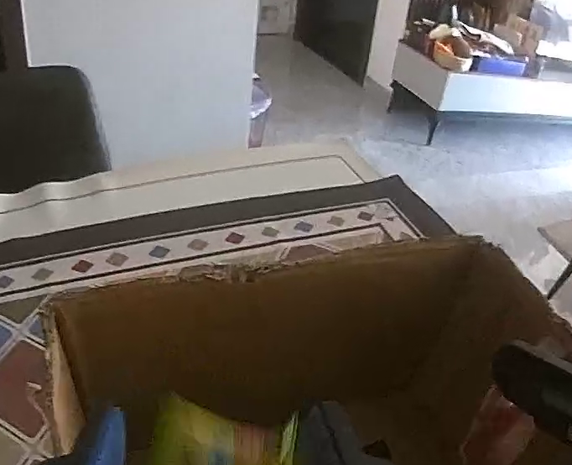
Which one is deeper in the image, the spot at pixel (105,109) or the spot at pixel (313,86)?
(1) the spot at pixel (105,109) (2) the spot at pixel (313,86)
2

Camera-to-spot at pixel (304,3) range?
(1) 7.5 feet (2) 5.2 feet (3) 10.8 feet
3

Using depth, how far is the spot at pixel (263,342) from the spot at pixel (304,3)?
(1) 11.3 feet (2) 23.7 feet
1

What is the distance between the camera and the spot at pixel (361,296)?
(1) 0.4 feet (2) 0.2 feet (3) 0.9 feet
3

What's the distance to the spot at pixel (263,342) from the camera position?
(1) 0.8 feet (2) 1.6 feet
1

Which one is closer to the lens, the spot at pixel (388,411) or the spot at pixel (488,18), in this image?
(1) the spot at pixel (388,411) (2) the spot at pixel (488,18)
1

